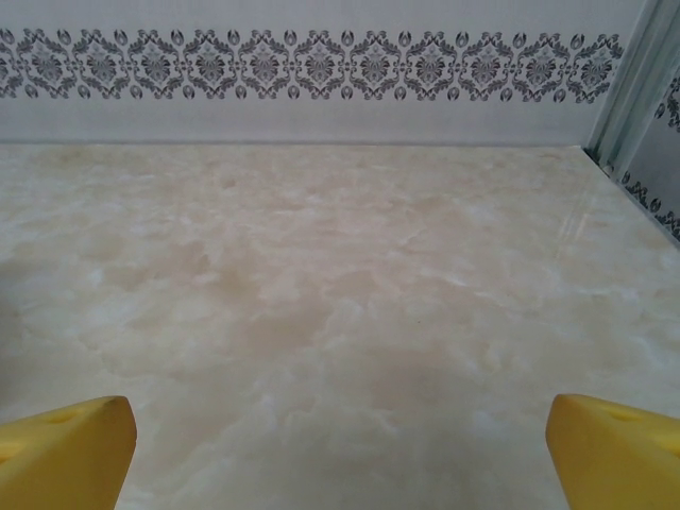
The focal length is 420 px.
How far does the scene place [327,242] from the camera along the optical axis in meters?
0.329

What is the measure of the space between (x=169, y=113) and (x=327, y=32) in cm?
20.4

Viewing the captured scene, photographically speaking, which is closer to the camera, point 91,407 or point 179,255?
point 91,407

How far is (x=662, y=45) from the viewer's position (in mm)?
411

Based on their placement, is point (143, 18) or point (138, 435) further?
point (143, 18)

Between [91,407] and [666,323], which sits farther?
[666,323]

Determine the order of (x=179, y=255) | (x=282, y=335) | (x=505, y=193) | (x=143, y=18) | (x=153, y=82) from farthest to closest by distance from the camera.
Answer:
(x=153, y=82) > (x=143, y=18) > (x=505, y=193) > (x=179, y=255) > (x=282, y=335)

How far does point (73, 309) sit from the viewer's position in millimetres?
273

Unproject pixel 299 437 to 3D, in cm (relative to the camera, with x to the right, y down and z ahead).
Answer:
(-2.1, 8.9, 20.9)

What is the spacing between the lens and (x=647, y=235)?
1.106 feet

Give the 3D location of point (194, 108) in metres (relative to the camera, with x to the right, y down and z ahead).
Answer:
(-0.168, -0.174, 0.480)

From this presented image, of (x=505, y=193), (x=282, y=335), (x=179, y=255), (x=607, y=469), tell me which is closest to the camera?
(x=607, y=469)

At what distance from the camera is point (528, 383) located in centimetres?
23.3

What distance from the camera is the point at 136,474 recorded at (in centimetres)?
19.4

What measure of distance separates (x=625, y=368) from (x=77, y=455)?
0.271m

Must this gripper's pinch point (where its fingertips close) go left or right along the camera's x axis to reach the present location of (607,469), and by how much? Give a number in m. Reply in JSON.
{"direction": "right", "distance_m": 0.048}

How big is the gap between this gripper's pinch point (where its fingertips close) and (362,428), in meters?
0.130

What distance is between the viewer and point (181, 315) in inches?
10.65

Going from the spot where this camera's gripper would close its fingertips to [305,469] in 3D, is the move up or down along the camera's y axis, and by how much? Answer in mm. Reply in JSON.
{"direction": "down", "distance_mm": 64}

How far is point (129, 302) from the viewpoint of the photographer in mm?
278

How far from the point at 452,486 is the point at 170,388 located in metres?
0.154

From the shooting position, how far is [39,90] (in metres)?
0.469

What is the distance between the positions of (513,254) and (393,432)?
0.177 metres

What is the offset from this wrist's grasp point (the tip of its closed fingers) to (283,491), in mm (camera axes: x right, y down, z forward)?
(-27, 70, 96)

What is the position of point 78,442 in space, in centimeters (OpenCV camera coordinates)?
(-4.7, 3.3, 7.4)

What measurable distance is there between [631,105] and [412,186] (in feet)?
0.896

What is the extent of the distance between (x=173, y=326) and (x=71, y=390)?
0.063 meters
